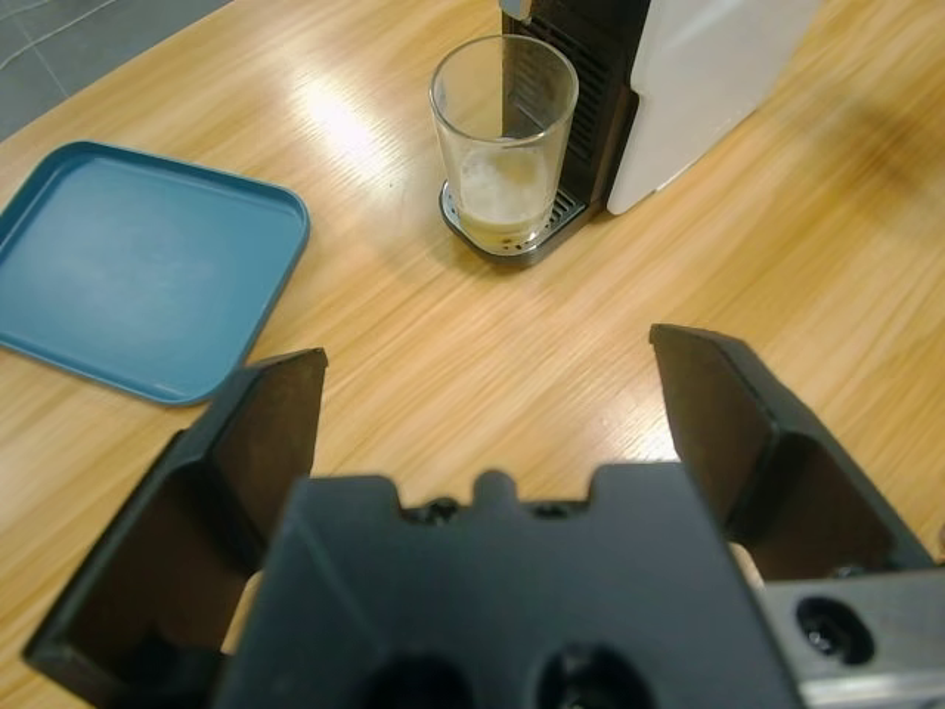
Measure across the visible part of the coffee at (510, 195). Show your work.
Actual size ≈ 5.5 cm
Opposite edges: (458, 195), (552, 195)
Size in pixels = 552 - 458 = 94 px
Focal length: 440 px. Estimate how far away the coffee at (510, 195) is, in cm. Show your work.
Distance from the camera = focal length × actual size / size in pixels = 440 × 5.5 / 94 = 25.7 cm
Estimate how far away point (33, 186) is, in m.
0.327
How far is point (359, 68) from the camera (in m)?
0.364
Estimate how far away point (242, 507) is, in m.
0.080
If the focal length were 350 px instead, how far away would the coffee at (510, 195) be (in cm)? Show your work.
Distance from the camera = focal length × actual size / size in pixels = 350 × 5.5 / 94 = 20.5 cm
